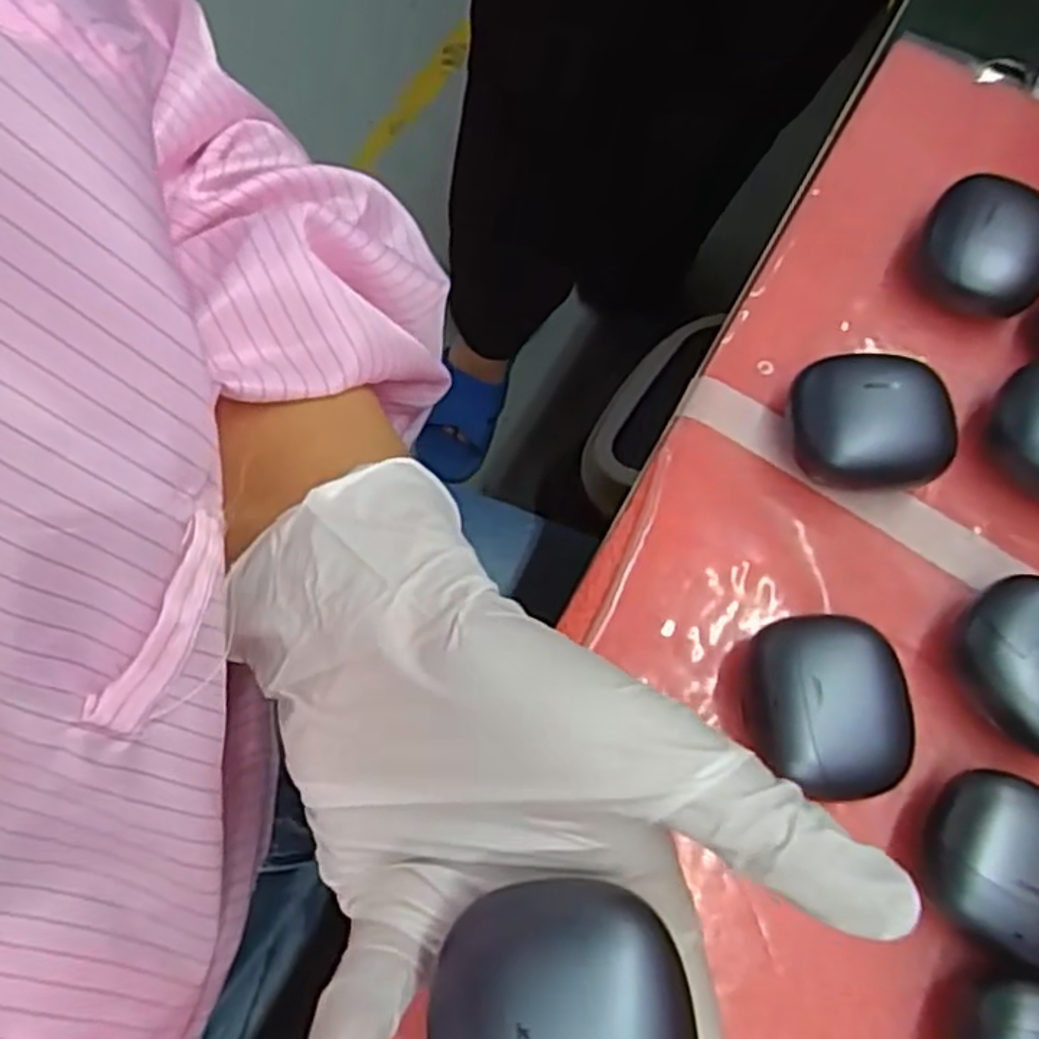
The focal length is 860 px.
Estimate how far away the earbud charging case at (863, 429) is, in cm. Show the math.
Edges: (789, 421), (956, 421)
Physical size: about 6.0 cm
Apparent size = 956 - 789 = 167 px
Depth = focal length * physical size / apparent size = 860 * 6.0 / 167 = 30.9 cm
